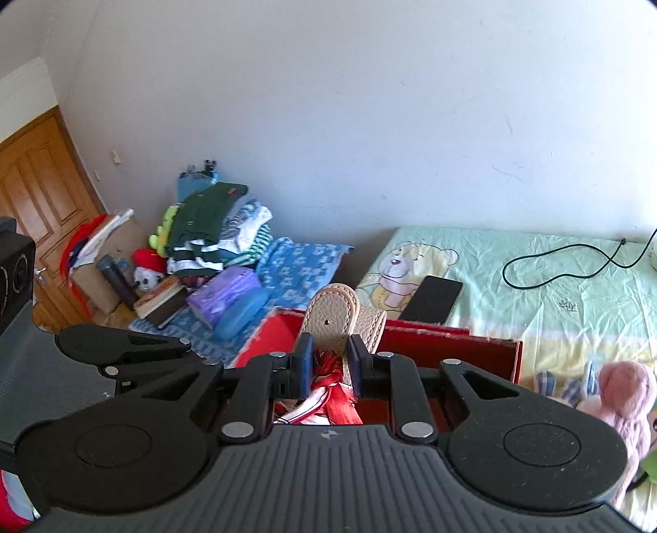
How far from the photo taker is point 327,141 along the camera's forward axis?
23.92 inches

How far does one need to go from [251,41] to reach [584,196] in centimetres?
73.0

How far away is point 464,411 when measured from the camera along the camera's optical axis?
62 millimetres

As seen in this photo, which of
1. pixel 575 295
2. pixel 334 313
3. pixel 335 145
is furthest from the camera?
pixel 335 145

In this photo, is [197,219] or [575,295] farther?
[197,219]

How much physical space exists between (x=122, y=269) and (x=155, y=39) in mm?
758

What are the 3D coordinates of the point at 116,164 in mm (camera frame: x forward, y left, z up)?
(1196, 1076, 506)

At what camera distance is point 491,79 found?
0.368 m

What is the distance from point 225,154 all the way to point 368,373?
2.736 ft

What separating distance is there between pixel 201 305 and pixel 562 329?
0.611m

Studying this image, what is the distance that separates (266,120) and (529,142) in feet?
1.820

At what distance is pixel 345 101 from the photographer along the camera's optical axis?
1.732ft

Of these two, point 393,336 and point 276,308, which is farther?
point 276,308

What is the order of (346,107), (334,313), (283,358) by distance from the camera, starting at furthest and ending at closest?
(346,107) → (334,313) → (283,358)

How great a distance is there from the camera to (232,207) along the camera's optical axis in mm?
652

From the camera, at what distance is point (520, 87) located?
0.349 metres

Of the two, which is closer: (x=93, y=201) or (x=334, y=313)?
(x=334, y=313)

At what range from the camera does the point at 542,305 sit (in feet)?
1.191

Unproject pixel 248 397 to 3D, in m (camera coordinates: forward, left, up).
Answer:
(0.065, 0.019, -0.031)

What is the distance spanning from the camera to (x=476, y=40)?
338mm

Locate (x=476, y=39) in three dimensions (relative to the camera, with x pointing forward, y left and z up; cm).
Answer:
(33.6, -22.5, 35.0)

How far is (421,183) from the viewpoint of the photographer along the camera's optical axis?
56.4cm

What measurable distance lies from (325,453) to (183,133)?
99.8cm
